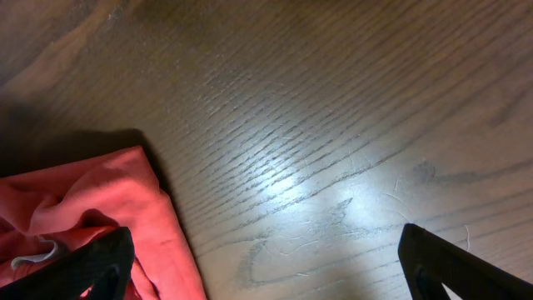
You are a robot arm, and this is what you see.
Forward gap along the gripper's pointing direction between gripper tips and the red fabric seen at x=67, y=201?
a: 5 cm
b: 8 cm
b: 8 cm
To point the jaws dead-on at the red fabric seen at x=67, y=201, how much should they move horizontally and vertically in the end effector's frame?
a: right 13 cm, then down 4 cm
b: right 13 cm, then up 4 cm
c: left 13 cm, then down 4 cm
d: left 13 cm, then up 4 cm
c: left 13 cm, then down 4 cm
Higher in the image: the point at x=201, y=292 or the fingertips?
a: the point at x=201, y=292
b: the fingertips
b: the fingertips
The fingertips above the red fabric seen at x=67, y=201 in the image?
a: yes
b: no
b: no
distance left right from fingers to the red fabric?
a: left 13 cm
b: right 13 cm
a: left 13 cm
